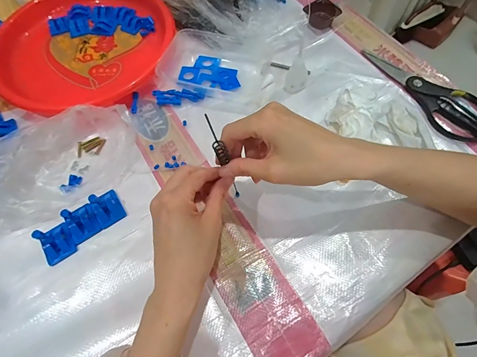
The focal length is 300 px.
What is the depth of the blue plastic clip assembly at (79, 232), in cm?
36.6
